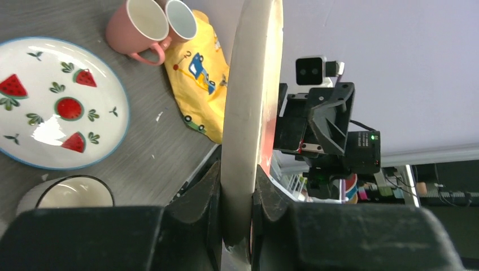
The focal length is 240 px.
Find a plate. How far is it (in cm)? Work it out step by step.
Location: (65, 108)
Opposite edges: (64, 41), (64, 169)
Size in pixels = 169 − 41 = 128 px
True size ≈ 20.7 cm
Distance = focal length × true size ÷ size in pixels = 240 × 20.7 ÷ 128 = 38.8 cm
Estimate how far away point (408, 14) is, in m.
0.52
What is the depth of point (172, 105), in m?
0.56
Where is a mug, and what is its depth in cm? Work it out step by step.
Location: (142, 14)
Opposite edges: (107, 26), (167, 34)
Size in pixels = √((167 − 107)² + (34 − 26)²) = 61 px
True size ≈ 10.9 cm
Distance = focal length × true size ÷ size in pixels = 240 × 10.9 ÷ 61 = 42.9 cm
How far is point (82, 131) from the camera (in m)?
0.40
